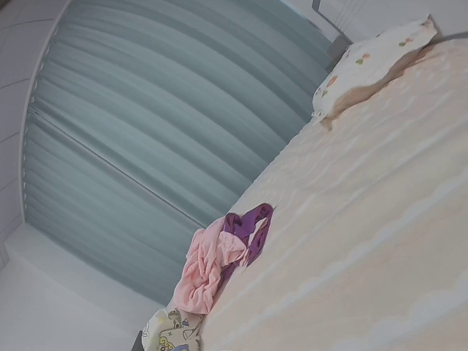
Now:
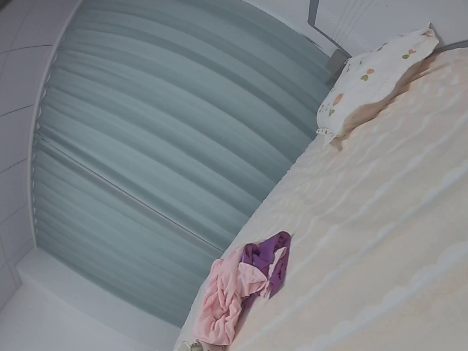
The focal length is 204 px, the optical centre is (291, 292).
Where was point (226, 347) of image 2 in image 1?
[204, 316]
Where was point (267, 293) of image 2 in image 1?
[246, 262]
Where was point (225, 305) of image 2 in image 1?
[205, 273]
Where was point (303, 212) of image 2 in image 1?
[287, 186]
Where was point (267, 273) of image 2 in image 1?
[247, 242]
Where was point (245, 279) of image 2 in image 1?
[225, 247]
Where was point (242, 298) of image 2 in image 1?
[222, 268]
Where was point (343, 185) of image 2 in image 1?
[326, 160]
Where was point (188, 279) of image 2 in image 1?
[175, 258]
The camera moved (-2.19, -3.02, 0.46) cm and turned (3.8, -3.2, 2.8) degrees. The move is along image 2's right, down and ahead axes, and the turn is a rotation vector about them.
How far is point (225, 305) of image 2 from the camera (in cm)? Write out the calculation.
Match in image 1: (205, 273)
Lens distortion: small
Without the rotation = (205, 273) rotated by (-3.8, 3.2, -2.8) degrees = (218, 291)
Parallax in y = 291 − 305 = -14 px
Pixels from centre = 291 − 292 = -1 px
Depth = (focal length × move down − pixels from centre × move ahead) / parallax = (204 × (-3.02) − (-1) × 0.46) / (-14) = (-616.08 − (-0.46)) / (-14) = -615.62 / (-14) = 44.0 cm
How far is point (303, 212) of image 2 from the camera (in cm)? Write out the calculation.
Match in image 1: (287, 186)
Lens distortion: too large to triangulate
Depth by eye ≈ 43.8 cm
